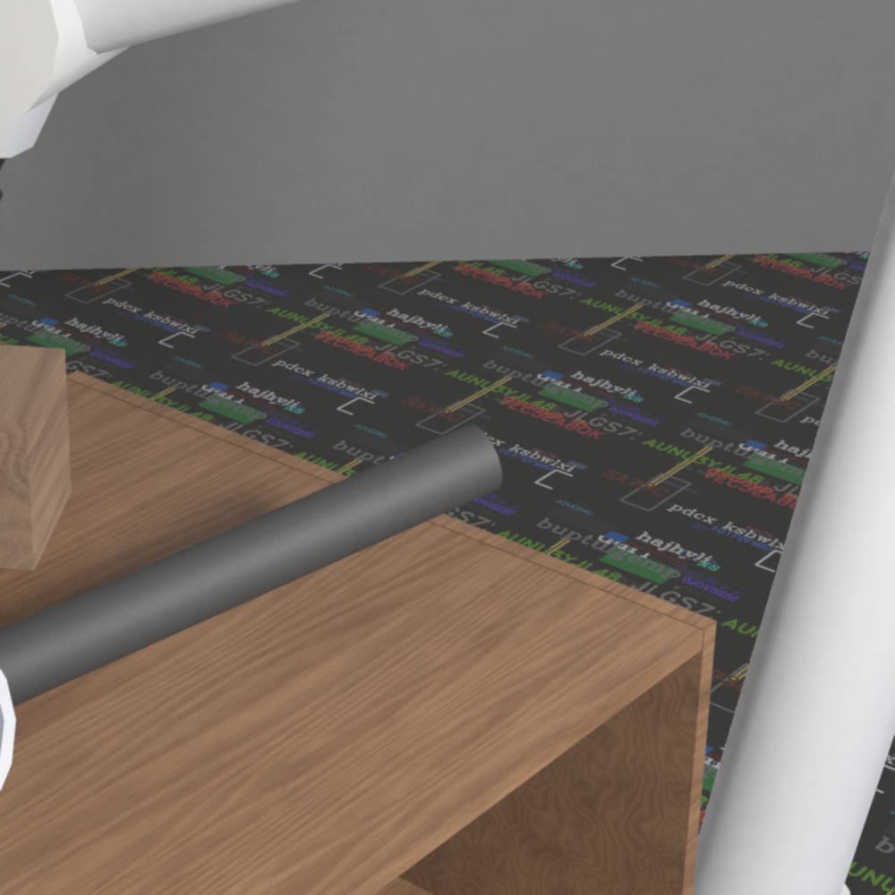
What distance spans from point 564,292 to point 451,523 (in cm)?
357.5

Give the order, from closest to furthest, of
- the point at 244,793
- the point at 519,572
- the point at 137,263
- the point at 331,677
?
the point at 244,793, the point at 331,677, the point at 519,572, the point at 137,263

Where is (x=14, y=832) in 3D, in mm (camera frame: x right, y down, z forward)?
(-122, 109, 715)

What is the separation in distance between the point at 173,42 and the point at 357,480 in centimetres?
363.7

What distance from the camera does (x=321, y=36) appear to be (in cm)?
433.4

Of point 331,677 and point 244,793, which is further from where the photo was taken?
point 331,677

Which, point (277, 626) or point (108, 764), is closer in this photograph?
point (108, 764)

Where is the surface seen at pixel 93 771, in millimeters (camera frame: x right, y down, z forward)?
(-104, 95, 743)

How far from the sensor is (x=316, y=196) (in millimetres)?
4466

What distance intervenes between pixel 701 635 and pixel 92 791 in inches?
8.24

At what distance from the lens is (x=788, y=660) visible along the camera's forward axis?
1.14 m

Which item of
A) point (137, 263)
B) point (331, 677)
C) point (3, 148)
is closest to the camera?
point (331, 677)

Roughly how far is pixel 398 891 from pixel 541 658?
0.18 m

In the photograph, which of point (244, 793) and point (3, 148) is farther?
point (3, 148)

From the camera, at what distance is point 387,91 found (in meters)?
4.39

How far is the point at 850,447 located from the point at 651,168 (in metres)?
3.47

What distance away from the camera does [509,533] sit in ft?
11.99

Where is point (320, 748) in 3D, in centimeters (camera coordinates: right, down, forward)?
(-3.8, 9.0, 75.7)

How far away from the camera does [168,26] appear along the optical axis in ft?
3.62

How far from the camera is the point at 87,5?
109.4 centimetres

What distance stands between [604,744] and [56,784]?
8.40 inches

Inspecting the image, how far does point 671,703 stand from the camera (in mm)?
843

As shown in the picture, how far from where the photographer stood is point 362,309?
4.35m
